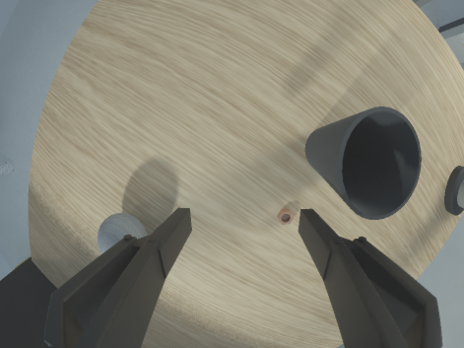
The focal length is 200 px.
Q1. What lateral and vertical jog brings the TCP onto the line toward the ball?
A1. 139 mm to the left and 32 mm down.

Q2. If I wanted my jaws lined up with the nut, how far would I slide sideways?
A2. 47 mm to the right.

Q3. Along the approach axis only, how far from the fingertips to the ball?
A3. 31 mm.

Q4. How far must you still advance to be level with the cup?
A4. 32 mm.

Q5. How much approach distance remains between the fingertips and the nut?
A5. 76 mm.

Q6. Still short of the spot at (200, 230) after the jaws advance 35 mm straight ahead? (yes/no)
A6. Yes.

Q7. Would you say the spot at (409, 245) is less than 600 mm from the gripper's fingertips? (yes/no)
A7. Yes.

Q8. Should the end effector go left or right so it's aligned with the cup?
A8. Right.

